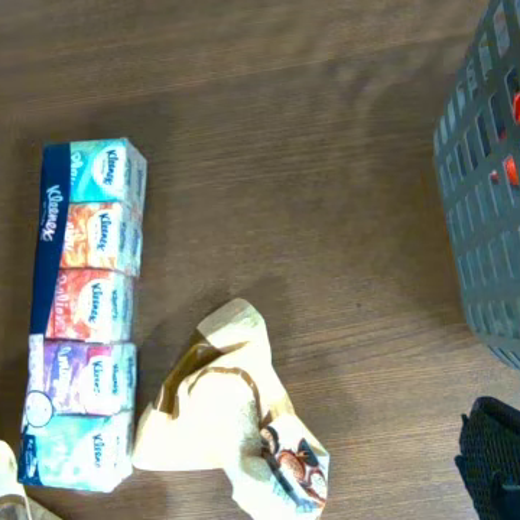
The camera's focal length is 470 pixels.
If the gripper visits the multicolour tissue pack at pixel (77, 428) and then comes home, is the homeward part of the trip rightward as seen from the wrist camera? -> yes
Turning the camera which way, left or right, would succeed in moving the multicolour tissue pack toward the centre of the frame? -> left
